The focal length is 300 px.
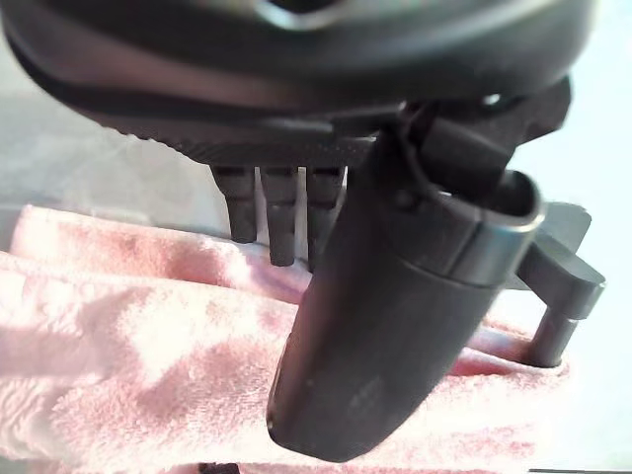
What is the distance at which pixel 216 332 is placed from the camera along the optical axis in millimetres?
149

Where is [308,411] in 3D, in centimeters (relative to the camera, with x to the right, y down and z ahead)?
(-0.2, 4.2, 7.6)

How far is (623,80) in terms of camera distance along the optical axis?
12.8 centimetres

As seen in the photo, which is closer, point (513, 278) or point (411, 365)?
point (411, 365)

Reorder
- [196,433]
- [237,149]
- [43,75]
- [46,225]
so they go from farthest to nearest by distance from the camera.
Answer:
[46,225]
[196,433]
[237,149]
[43,75]

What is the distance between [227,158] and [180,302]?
98 millimetres

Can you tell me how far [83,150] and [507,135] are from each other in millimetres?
193

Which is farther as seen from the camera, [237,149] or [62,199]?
[62,199]

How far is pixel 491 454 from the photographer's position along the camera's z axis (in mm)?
132

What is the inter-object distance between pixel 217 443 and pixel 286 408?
65 mm

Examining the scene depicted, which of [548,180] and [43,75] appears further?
[548,180]

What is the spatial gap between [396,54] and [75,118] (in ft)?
0.586

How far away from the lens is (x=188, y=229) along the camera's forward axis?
0.171 m

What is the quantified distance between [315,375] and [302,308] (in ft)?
0.052

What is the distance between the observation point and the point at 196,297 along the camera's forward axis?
6.13 inches

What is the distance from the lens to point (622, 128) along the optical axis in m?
0.136

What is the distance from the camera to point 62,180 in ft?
0.545

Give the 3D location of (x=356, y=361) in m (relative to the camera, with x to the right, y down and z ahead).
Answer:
(0.009, 0.024, 0.064)

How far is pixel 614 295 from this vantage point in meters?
0.170

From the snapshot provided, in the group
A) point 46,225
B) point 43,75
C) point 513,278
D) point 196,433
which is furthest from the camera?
point 46,225

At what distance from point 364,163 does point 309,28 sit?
0.087 ft

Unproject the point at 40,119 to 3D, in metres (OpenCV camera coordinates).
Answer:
(-0.142, -0.066, 0.153)

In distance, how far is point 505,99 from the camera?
0.153ft
